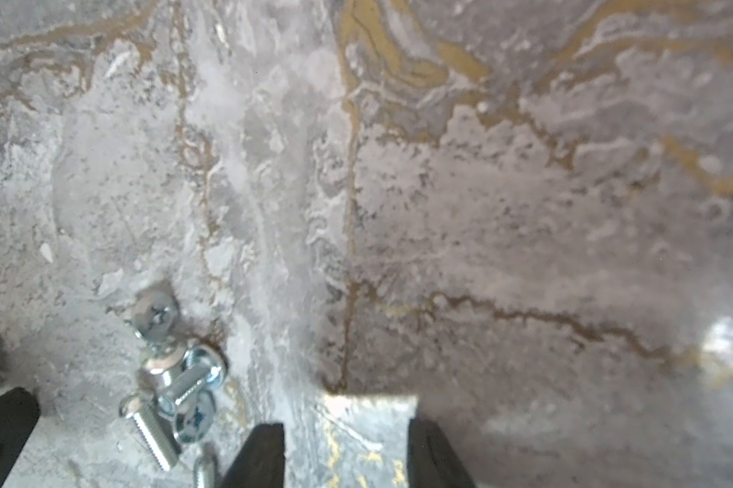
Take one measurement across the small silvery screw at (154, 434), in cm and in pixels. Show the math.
True size ≈ 2.4 cm
Edge pixels: (126, 397), (176, 463)
Size in the image = √((176 - 126)² + (463 - 397)²) = 83 px
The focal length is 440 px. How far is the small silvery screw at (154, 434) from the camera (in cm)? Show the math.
Distance from the camera = focal length · true size / size in the image = 440 · 2.4 / 83 = 12.7 cm
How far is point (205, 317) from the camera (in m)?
0.115
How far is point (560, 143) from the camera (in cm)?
7.2
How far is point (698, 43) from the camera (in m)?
0.062
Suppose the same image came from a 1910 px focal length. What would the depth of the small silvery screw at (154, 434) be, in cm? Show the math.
Distance from the camera = focal length · true size / size in the image = 1910 · 2.4 / 83 = 55.2 cm
